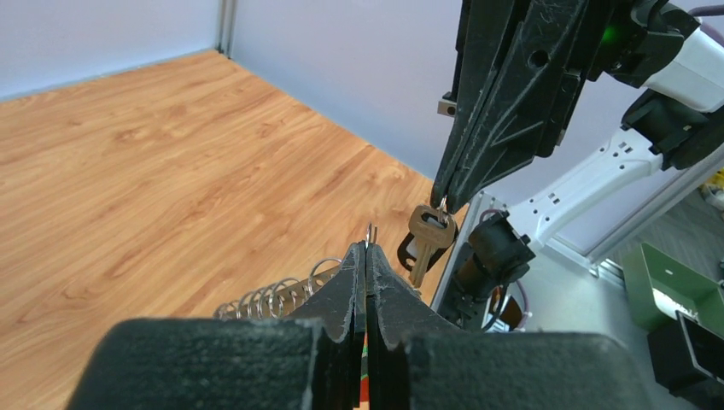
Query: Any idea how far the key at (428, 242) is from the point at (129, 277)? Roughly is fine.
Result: 397mm
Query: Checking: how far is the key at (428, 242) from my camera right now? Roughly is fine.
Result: 201mm
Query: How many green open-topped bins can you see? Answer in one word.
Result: One
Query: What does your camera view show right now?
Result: My black gripper is over a wood-grain tabletop beside a row of metal rings, while another robot arm with a black gripper and white links holds up a key.
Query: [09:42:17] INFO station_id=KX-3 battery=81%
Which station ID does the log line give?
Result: KX-3
